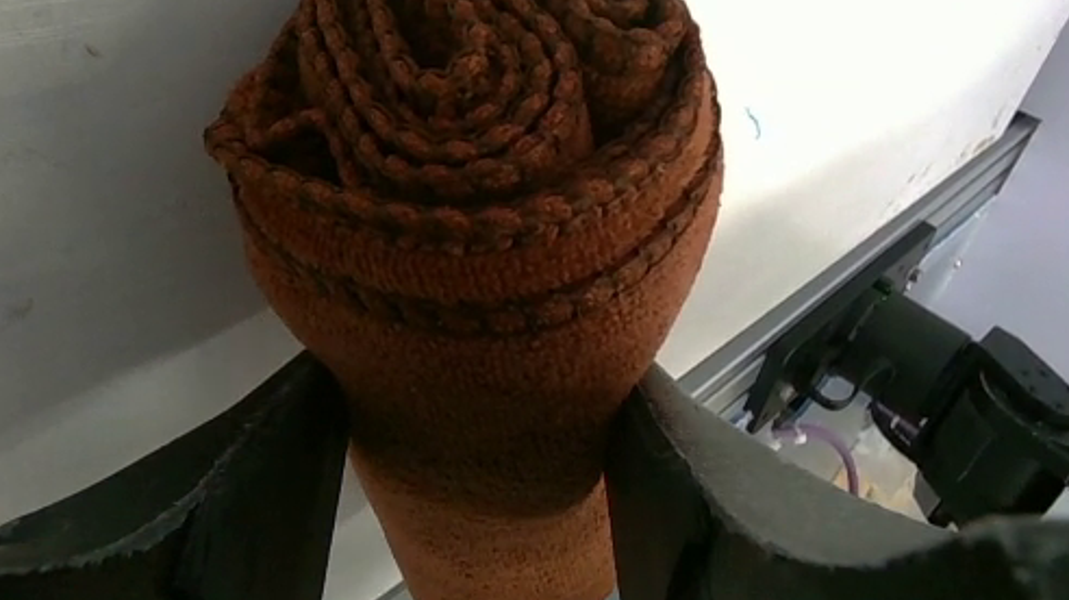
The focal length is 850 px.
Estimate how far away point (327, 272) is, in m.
0.088
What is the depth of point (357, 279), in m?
0.086
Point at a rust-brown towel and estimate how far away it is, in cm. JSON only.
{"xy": [468, 148], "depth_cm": 8.3}
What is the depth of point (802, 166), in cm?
33.7
